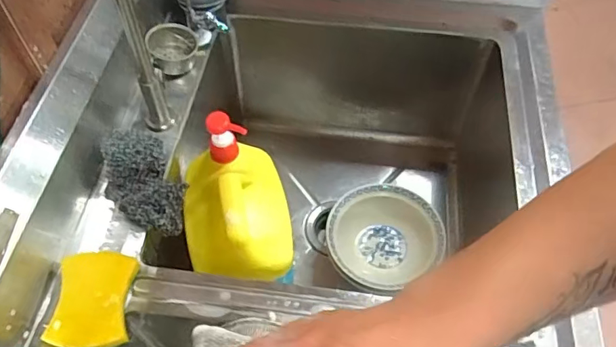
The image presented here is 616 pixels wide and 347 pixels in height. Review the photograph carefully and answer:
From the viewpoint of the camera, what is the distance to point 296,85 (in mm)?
950

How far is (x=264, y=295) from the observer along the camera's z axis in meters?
0.562

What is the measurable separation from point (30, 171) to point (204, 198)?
21.5 centimetres

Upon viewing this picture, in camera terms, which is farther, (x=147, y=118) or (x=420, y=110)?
(x=420, y=110)

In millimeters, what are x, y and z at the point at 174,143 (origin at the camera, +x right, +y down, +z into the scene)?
(-184, -42, 708)

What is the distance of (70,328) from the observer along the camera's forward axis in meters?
0.521

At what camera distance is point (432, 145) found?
3.274 ft

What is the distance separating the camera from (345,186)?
3.147 ft

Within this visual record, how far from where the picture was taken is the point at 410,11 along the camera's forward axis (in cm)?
82.9

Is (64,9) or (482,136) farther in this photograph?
(482,136)

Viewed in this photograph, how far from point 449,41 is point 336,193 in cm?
33.3

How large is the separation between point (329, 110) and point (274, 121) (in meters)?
0.114

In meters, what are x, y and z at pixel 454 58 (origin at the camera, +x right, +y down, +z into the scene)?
(0.244, -0.191, 0.851)

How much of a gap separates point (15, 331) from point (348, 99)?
0.657 metres

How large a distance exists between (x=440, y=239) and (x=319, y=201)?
0.244 m

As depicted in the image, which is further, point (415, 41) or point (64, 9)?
point (415, 41)

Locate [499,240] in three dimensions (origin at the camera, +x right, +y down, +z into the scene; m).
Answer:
(0.122, 0.043, 0.323)

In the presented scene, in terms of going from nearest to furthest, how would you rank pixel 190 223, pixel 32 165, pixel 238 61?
pixel 32 165 < pixel 190 223 < pixel 238 61

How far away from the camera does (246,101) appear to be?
38.90 inches

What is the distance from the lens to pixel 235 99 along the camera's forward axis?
0.984m

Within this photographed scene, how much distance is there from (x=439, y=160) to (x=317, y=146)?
9.39 inches

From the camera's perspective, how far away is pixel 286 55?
0.893m

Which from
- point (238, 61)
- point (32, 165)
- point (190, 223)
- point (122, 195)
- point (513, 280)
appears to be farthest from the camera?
point (238, 61)
